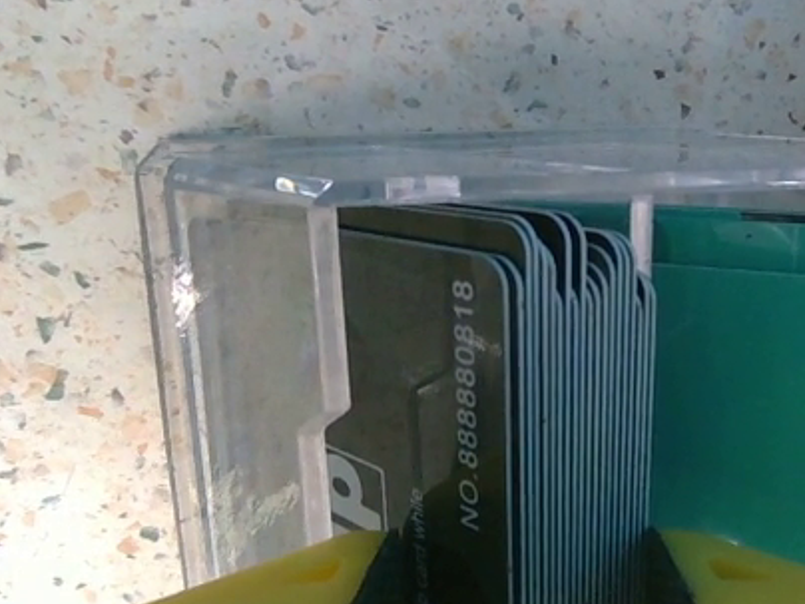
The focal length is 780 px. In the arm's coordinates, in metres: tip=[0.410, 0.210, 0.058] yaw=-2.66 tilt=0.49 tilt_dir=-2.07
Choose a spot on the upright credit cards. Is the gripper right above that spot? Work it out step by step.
Upright credit cards: at (546, 431)
Spot straight below the gripper: (520, 569)
Offset right in the image ≈ -0.001 m
Offset up in the image ≈ 0.021 m
Image right, in the arm's axes = (cos(yaw), sin(yaw)) = (cos(-2.66), sin(-2.66)) = (-0.886, -0.463)
Image up, in the arm's axes = (-sin(yaw), cos(yaw)) = (0.463, -0.886)
Move = offset right × image right + offset up × image up = -0.001 × (-0.886, -0.463) + 0.021 × (0.463, -0.886) = (0.011, -0.018) m
New position = tip + move = (0.410, 0.210) + (0.011, -0.018) = (0.421, 0.192) m
Distance to move = √(0.011² + (-0.018)²) = 0.021 m
Lined up (within 0.02 m)? 0.021 ≥ 0.02, so no
